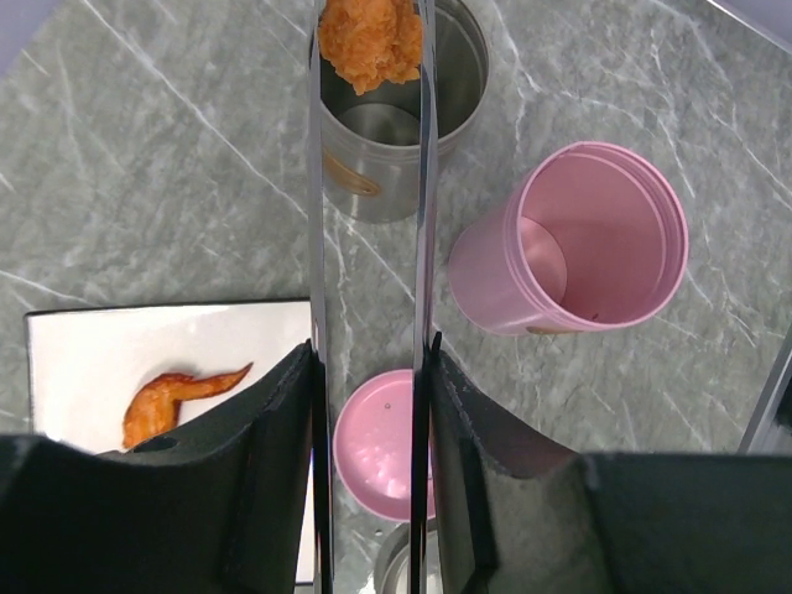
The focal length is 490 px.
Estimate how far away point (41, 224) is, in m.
0.379
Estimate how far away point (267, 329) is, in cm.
37.6
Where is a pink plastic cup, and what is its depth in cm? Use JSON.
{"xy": [584, 250], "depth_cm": 38.4}
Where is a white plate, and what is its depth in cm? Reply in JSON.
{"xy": [92, 358], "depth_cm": 36.0}
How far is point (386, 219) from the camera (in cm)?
40.6
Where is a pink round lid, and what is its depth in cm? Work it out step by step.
Pixel: (373, 439)
Opposite edges: (371, 511), (373, 378)
Apparent span = sqrt((373 - 371)**2 + (511 - 378)**2) = 133 px
Physical span ~ 9.8 cm
Distance = focal length * physical span / apparent span = 490 * 9.8 / 133 = 36.1 cm
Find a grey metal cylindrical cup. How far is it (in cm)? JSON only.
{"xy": [384, 182], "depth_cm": 31.2}
